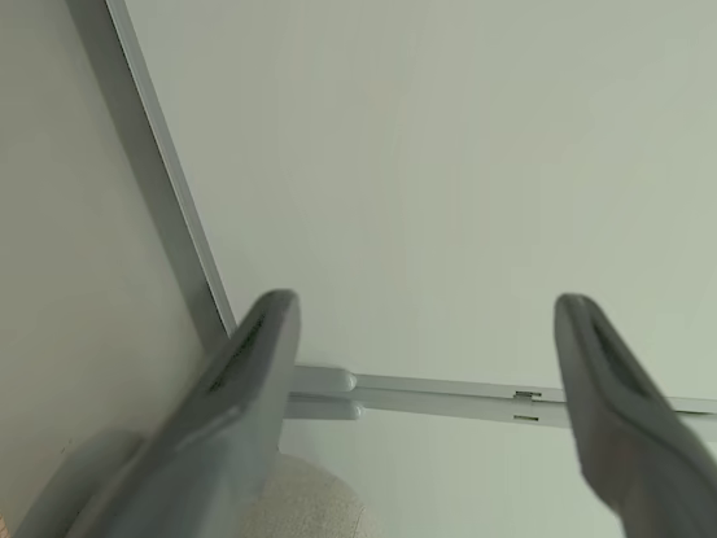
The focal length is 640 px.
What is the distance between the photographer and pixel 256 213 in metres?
0.792

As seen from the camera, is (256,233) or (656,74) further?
(256,233)

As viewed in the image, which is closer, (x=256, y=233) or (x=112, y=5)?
(x=112, y=5)

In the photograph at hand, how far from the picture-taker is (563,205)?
69.9 centimetres

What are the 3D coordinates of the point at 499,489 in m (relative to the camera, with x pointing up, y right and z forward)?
(-0.369, 0.238, 1.006)

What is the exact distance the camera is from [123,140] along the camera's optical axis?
32.50 inches

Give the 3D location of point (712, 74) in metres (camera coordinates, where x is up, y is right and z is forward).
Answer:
(0.186, 0.338, 0.583)

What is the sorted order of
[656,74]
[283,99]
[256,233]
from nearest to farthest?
[656,74] < [283,99] < [256,233]

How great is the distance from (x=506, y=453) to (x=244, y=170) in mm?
577

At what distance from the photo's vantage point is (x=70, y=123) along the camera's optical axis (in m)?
0.738

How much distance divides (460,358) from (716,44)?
482 mm

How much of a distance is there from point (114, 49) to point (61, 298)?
0.976ft

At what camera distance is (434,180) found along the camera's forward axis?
0.717 meters

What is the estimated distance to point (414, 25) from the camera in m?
0.627

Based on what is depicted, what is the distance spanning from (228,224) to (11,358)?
289mm

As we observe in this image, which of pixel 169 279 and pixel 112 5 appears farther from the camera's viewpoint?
pixel 169 279

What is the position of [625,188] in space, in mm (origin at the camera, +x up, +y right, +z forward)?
(88, 293, 671)

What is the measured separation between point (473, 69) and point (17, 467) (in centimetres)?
61.8

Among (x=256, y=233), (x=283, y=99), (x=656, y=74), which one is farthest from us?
(x=256, y=233)

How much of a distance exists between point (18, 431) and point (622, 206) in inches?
27.08

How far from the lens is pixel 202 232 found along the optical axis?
2.711 feet

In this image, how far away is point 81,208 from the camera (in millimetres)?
750

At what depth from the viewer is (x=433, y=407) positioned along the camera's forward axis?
92.9cm
